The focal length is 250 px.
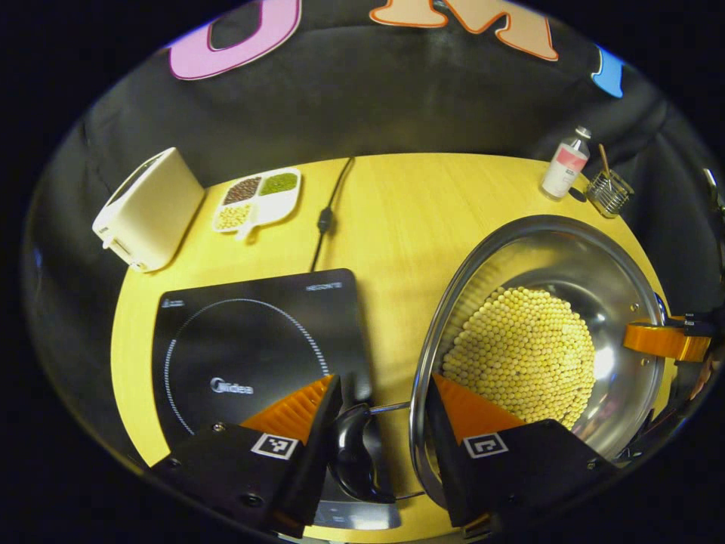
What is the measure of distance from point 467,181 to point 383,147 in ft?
0.55

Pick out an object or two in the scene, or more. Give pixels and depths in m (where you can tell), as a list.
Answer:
- steel pot (578, 257): 0.140 m
- white box-shaped appliance (147, 208)
- black induction cooktop (253, 341): 0.180 m

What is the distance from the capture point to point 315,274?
0.21m

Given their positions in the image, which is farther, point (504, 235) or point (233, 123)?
point (233, 123)

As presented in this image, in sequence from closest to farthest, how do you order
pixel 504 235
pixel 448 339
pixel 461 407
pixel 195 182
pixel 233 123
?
pixel 461 407, pixel 504 235, pixel 448 339, pixel 233 123, pixel 195 182

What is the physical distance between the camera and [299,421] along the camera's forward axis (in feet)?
0.28

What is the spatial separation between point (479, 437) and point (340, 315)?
14.9cm

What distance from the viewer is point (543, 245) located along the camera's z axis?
14.2 centimetres

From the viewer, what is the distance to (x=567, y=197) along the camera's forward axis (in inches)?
13.21

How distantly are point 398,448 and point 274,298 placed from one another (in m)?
0.19

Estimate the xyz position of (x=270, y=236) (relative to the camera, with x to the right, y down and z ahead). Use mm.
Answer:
(-125, -56, 309)

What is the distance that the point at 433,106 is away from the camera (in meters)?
0.30

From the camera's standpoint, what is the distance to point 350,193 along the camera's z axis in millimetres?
348

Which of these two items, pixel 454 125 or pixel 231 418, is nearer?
pixel 231 418

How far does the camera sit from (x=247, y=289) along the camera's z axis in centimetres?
20.8

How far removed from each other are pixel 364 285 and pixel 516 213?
10.65 inches

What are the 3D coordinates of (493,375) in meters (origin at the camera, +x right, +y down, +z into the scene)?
(0.095, 0.087, 0.143)

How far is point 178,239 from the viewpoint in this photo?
0.30m
